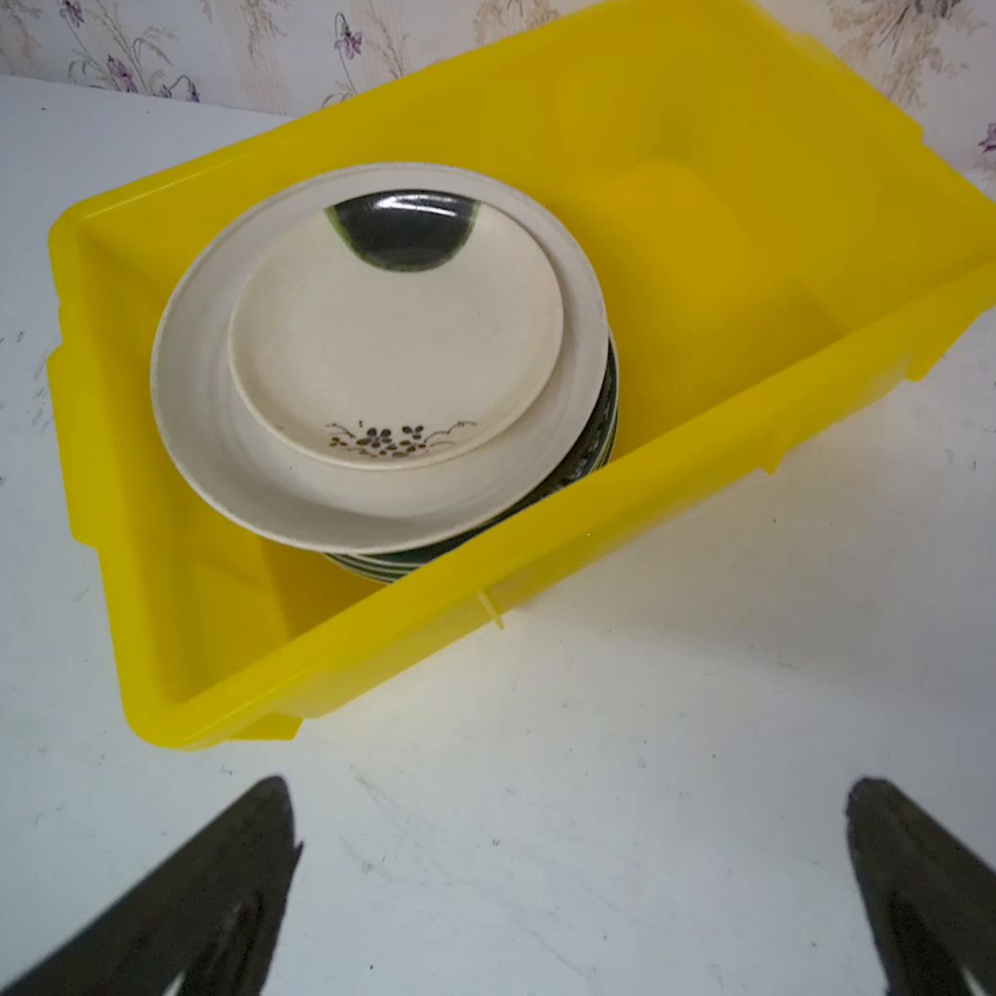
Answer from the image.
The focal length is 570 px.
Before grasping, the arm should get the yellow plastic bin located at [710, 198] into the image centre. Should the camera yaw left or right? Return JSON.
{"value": "right"}
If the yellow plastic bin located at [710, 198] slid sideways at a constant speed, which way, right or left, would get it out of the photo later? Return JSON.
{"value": "left"}
